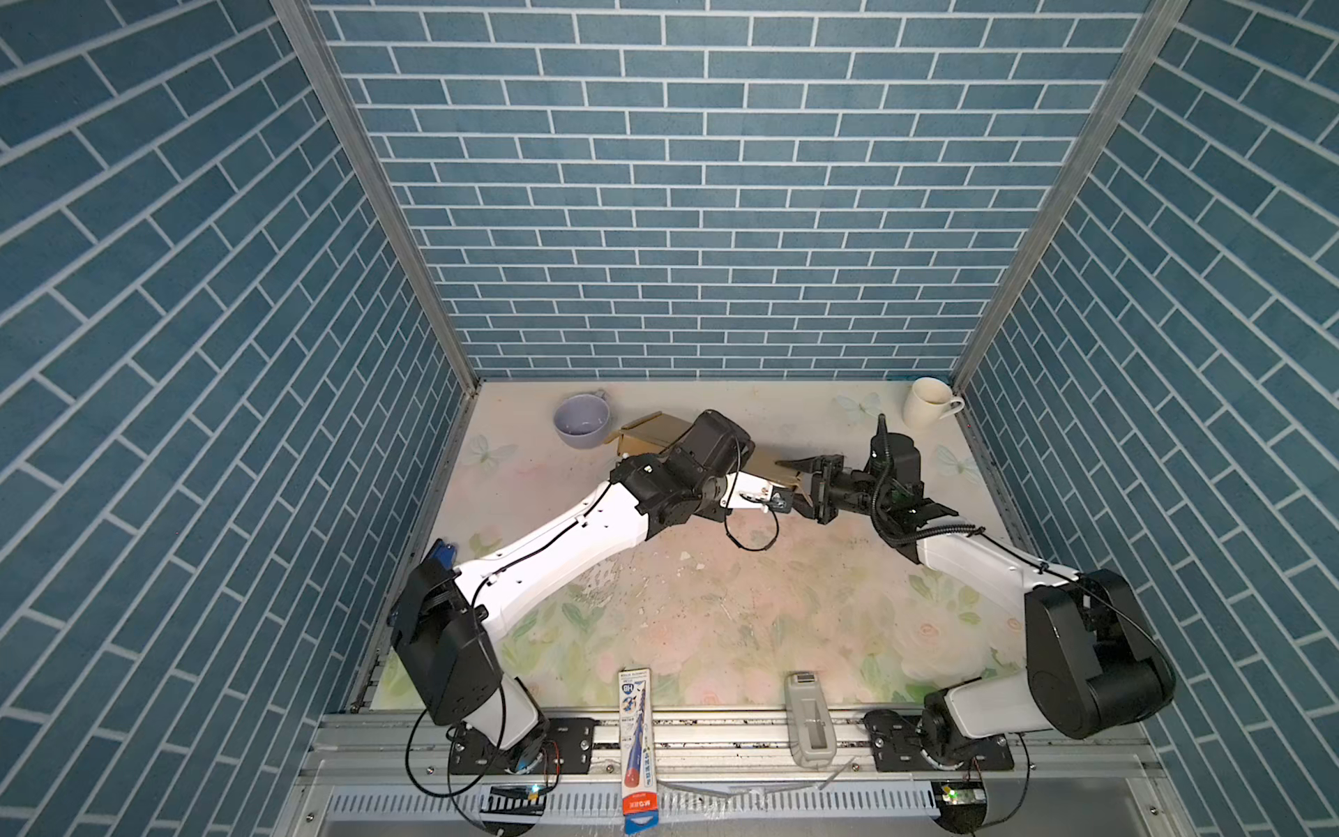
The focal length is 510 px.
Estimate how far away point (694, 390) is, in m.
1.226
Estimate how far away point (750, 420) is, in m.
1.175
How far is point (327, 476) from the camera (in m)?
0.784
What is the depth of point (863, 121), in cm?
83.4
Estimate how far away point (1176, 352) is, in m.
0.711
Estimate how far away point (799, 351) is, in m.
1.215
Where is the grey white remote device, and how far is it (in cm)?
(812, 739), 71.9 cm
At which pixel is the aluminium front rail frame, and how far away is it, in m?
(725, 773), 0.736 m
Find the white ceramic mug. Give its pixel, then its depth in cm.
(928, 400), 109.2 cm
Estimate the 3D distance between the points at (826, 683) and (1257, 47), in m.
1.005
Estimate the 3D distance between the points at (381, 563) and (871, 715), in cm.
87.1
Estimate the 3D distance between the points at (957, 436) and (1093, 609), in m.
0.703
